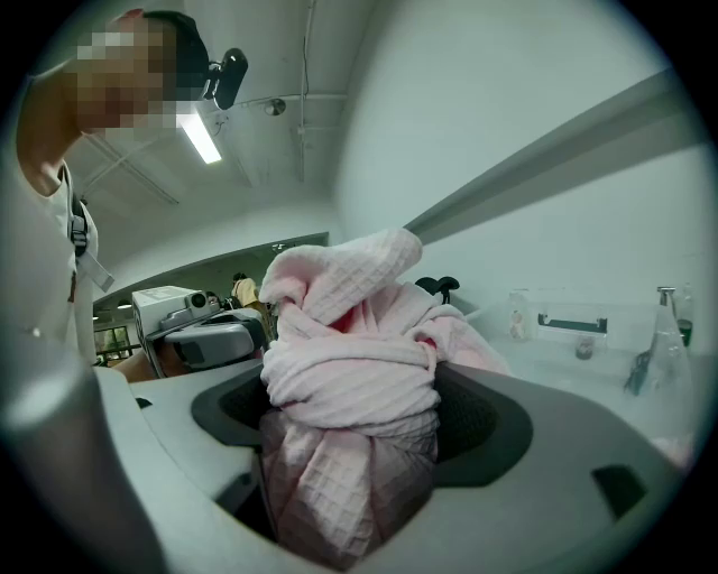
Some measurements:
### Between pixel (342, 156) and pixel (505, 264), which is nearer the lens?
pixel (505, 264)

### Range to pixel (236, 149), in m? Leave out the unit.
1.66

### Pixel (235, 251) vs pixel (364, 190): how much deeper into the scene is the first, in m? Leave out the unit.
1.01

### distance camera pixel (288, 227)
Give it in m. Leave out the unit.
2.77

### What's the depth of pixel (297, 229) in this frame, in m? Leave out the unit.
2.80

